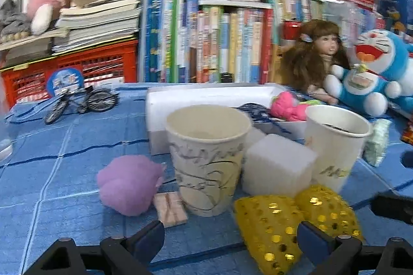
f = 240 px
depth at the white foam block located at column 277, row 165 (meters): 0.220
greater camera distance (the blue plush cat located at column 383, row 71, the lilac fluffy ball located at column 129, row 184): blue plush cat
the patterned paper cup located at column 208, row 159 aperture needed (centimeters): 6.5
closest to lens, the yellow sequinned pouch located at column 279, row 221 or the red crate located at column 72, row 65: yellow sequinned pouch
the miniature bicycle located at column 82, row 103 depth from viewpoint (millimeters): 447
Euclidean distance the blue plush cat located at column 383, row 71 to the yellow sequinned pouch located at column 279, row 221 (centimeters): 50.4
